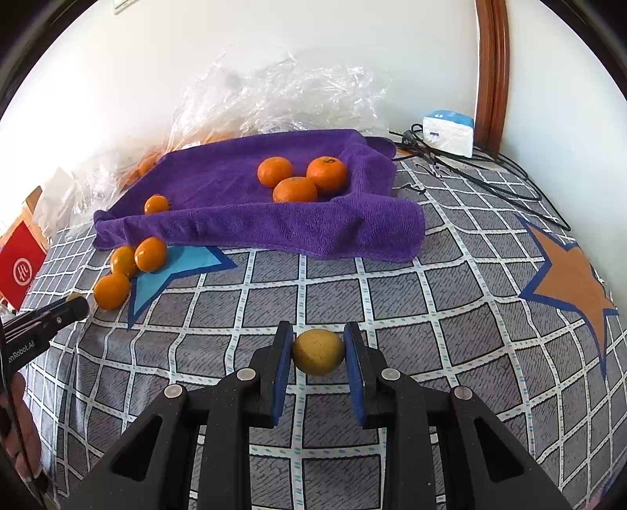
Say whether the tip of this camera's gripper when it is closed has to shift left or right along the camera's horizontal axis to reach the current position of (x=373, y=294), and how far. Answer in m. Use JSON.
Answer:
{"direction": "right", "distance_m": 0.036}

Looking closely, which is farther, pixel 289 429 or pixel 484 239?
pixel 484 239

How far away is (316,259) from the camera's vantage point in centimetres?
18.8

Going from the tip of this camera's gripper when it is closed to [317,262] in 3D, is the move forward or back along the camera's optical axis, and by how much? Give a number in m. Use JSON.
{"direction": "forward", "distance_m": 0.056}

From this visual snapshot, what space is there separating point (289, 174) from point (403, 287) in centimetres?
17.8

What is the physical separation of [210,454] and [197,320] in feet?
0.43

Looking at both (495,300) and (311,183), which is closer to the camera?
(495,300)

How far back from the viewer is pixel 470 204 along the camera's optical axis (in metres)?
0.22

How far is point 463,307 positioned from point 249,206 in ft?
0.57

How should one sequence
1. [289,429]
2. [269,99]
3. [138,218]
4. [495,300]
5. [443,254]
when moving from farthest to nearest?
[269,99] > [138,218] > [443,254] > [495,300] > [289,429]

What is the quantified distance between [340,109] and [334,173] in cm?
24.4

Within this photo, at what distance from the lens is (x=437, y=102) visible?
1.297ft

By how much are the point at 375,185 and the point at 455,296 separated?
119 millimetres

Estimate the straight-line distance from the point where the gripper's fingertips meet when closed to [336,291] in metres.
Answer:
0.04

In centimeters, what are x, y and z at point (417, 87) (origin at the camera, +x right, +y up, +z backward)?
(21.1, 38.2, -37.7)

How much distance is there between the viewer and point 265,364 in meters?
0.08

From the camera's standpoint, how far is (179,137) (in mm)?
383

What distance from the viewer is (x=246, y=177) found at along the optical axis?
0.29 meters

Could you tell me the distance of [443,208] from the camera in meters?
0.21

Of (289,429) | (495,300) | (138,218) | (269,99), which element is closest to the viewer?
(289,429)

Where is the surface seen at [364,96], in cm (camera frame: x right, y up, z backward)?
(8.0, 29.7, -34.1)

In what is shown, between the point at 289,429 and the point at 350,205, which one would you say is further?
the point at 350,205

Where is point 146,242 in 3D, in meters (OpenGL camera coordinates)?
(-0.162, 0.024, -0.186)

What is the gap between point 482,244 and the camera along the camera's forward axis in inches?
6.97

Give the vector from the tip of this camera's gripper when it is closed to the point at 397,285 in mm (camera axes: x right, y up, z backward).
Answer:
(53, 24, -31)

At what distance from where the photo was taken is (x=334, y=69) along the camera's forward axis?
0.31m

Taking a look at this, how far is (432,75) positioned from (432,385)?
56.3cm
